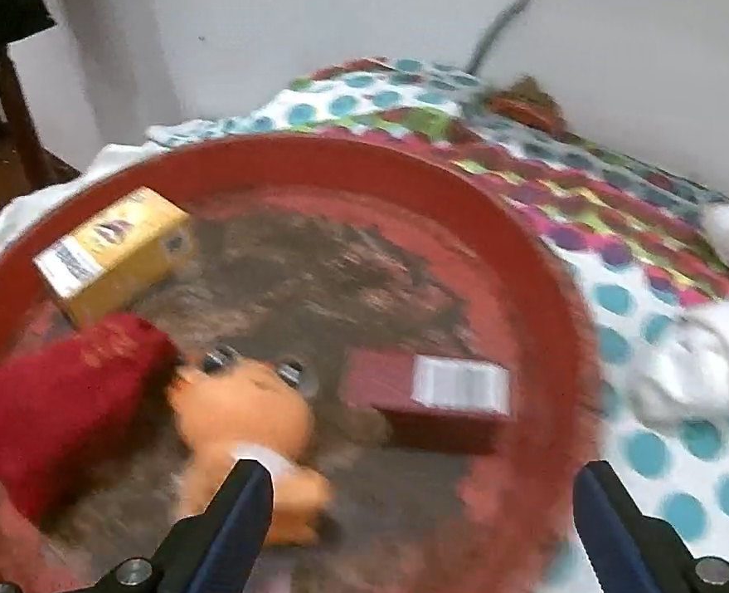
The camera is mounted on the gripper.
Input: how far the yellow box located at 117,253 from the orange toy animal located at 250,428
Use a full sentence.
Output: A string stretched from the yellow box located at 117,253 to the orange toy animal located at 250,428 would measure 14.1 centimetres.
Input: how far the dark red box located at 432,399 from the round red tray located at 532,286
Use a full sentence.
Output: A string stretched from the dark red box located at 432,399 to the round red tray located at 532,286 would measure 8.8 centimetres.
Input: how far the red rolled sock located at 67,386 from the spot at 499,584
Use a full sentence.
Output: A string stretched from the red rolled sock located at 67,386 to the spot at 499,584 would measure 16.9 centimetres.
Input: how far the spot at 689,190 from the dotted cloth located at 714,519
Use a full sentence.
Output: A string stretched from the spot at 689,190 to the dotted cloth located at 714,519 would measure 27.4 centimetres.
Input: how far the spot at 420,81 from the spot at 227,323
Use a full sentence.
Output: A string stretched from the spot at 420,81 to the spot at 227,323 would measure 27.4 centimetres.
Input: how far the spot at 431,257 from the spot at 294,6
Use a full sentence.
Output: A string stretched from the spot at 431,257 to the spot at 294,6 would measure 41.4 centimetres.
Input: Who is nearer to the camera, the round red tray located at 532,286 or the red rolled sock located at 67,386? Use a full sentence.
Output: When the round red tray located at 532,286 and the red rolled sock located at 67,386 are compared by distance to the camera, the closer is the red rolled sock.
